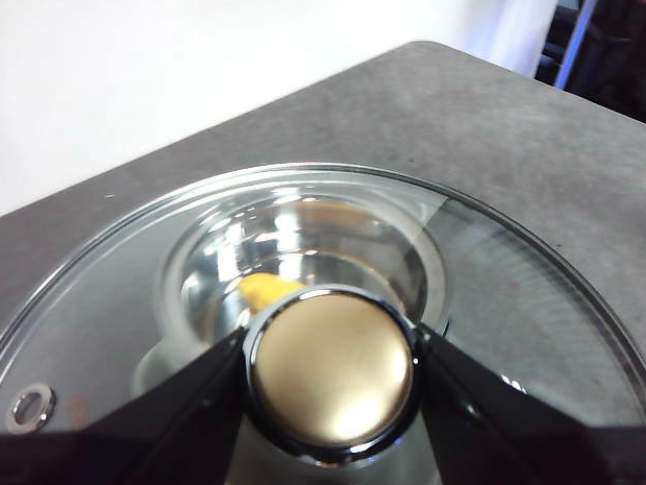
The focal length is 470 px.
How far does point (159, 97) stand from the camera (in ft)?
2.318

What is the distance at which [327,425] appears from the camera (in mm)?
97

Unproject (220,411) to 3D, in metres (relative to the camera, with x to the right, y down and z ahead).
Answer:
(-0.022, 0.036, 0.101)

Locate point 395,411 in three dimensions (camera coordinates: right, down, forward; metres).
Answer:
(0.015, 0.036, 0.099)

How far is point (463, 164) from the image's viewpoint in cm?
71.5

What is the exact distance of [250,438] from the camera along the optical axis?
0.401 feet

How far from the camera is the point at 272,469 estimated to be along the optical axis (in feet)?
0.413

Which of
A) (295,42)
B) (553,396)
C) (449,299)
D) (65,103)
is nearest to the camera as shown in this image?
(449,299)

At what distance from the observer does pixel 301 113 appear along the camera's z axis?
2.714 feet

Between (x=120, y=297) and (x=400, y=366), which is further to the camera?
(x=120, y=297)

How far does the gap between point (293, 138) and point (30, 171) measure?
14.65 inches

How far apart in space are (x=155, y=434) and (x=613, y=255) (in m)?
0.630

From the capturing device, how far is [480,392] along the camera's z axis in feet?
0.296

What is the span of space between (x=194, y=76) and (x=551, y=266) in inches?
26.00

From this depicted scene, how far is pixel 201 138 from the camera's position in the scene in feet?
2.536

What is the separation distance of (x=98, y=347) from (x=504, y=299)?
0.439 metres

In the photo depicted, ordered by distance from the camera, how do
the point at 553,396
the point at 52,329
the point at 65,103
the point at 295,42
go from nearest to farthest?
the point at 553,396
the point at 52,329
the point at 65,103
the point at 295,42

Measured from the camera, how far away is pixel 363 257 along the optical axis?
0.431 metres

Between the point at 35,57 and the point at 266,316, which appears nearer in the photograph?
the point at 266,316

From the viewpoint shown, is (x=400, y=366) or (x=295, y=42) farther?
(x=295, y=42)

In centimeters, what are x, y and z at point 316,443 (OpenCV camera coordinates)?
(-0.1, 4.0, 9.5)

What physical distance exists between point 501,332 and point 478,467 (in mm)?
452

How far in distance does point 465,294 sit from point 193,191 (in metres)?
0.349
